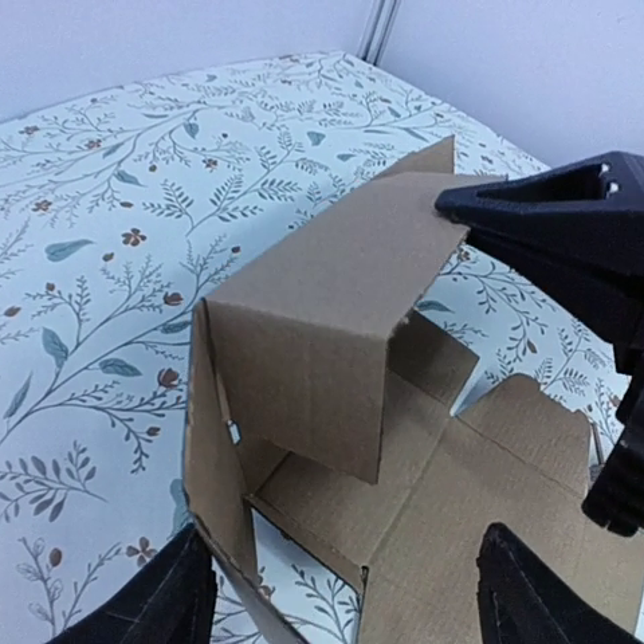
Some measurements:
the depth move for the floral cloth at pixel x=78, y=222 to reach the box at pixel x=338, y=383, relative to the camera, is closer
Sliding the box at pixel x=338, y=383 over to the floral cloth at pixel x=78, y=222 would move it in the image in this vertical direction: up.
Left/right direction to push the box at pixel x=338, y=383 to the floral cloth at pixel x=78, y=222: left.
